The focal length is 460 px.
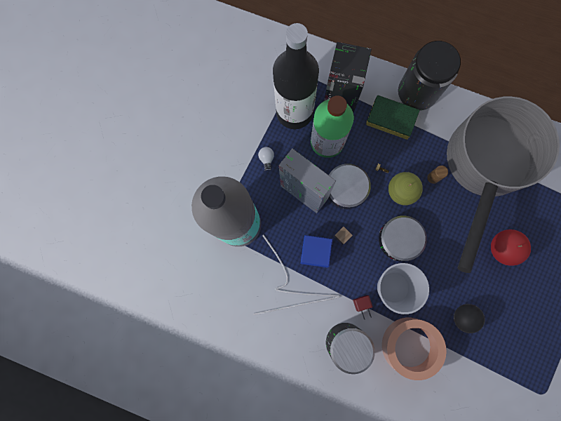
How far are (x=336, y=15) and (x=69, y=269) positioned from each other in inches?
61.29

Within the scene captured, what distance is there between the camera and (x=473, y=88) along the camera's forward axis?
6.217 feet

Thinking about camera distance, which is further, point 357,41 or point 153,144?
point 357,41

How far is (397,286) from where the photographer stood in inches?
34.57

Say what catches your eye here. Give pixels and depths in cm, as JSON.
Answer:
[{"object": "bottle", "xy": [331, 126], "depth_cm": 77.0}, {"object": "bulb", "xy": [266, 157], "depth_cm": 89.7}, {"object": "block", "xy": [316, 251], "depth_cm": 84.4}, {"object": "can", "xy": [349, 186], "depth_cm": 87.7}]

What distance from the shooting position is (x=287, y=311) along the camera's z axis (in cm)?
88.1

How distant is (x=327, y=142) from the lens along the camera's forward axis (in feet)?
2.71

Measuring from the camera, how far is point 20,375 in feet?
2.72

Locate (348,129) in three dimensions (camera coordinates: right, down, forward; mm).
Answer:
(117, -138, 787)

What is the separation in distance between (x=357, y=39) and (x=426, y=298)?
4.715ft

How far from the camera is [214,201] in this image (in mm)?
598

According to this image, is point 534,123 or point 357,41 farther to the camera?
point 357,41

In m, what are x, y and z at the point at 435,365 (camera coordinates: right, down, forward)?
(0.274, 0.274, 0.813)

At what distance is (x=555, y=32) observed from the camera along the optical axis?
192.3 centimetres

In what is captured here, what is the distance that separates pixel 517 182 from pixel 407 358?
15.91 inches

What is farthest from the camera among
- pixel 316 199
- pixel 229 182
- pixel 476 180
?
pixel 476 180

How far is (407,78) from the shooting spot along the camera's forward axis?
860 millimetres

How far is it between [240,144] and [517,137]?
0.55 meters
